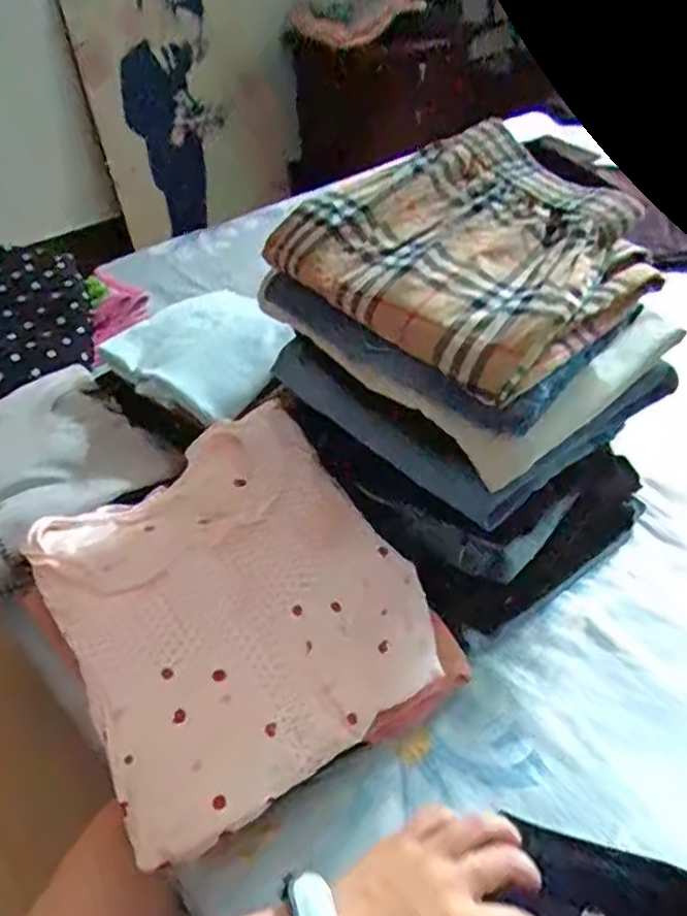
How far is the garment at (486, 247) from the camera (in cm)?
51.7
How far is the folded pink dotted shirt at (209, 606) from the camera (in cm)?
55.4
